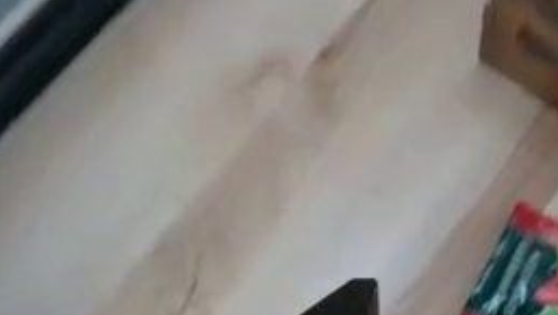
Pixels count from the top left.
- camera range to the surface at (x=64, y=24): 36.3 cm.
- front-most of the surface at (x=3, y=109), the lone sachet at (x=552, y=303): The lone sachet at (x=552, y=303).
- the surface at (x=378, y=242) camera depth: 30.8 cm.
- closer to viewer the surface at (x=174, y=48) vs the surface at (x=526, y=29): The surface at (x=526, y=29).
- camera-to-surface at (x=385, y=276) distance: 30.2 cm.
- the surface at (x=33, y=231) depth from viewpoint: 34.4 cm.
